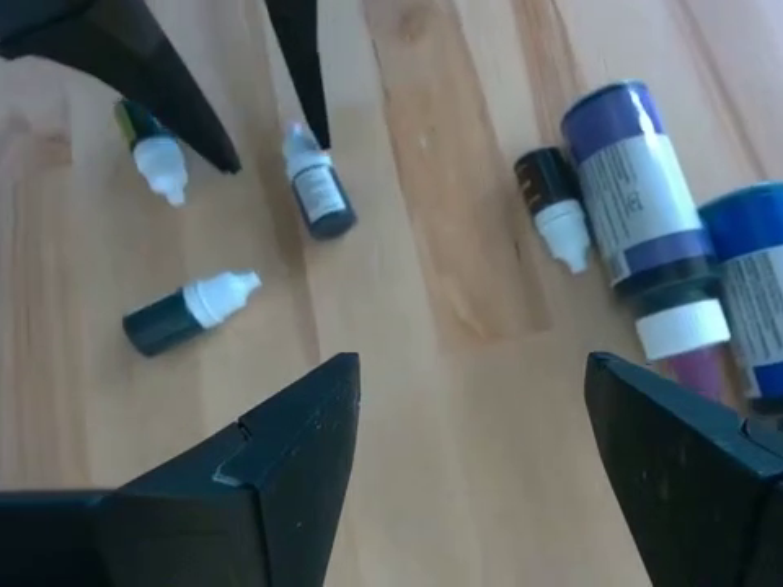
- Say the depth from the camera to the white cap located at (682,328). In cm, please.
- Depth: 17.2 cm.
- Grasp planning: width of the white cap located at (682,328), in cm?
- It's about 1.5 cm across.
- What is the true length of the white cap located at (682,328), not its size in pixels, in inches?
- Maybe 1.1 in.
